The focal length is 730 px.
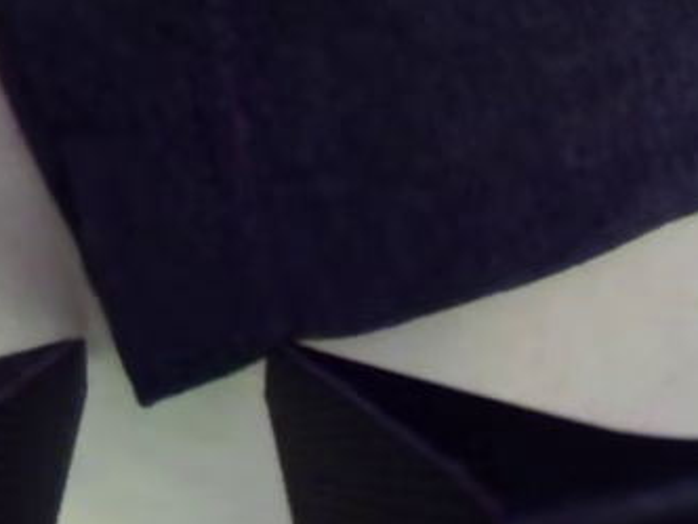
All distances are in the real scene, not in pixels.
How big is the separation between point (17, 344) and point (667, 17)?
0.119 metres

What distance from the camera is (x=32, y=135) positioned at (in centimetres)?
9.0

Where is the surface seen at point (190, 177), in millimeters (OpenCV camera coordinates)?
(-22, -12, 100)

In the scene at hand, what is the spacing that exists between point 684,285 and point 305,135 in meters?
0.095

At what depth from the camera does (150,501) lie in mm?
147

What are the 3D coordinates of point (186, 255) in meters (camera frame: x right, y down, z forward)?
(-0.025, -0.001, 0.108)

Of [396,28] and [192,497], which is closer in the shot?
[396,28]

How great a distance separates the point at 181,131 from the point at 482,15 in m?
0.045

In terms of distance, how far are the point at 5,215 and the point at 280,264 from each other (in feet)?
0.140

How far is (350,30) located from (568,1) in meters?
0.034

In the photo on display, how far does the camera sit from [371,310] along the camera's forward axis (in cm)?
12.4

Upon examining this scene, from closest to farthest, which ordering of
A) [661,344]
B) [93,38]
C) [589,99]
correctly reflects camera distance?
1. [93,38]
2. [589,99]
3. [661,344]

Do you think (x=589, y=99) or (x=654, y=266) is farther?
(x=654, y=266)

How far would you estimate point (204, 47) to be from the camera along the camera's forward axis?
0.089 metres

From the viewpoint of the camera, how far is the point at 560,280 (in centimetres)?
13.4

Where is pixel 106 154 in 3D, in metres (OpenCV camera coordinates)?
(-0.033, -0.015, 0.094)

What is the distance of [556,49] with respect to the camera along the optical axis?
0.102m

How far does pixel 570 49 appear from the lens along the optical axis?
0.338 feet

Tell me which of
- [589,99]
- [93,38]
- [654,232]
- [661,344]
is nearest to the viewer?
[93,38]

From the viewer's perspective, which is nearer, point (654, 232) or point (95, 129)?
point (95, 129)

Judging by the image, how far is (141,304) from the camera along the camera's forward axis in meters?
0.111

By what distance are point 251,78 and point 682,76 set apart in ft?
0.240

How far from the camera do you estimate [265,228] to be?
0.108 meters
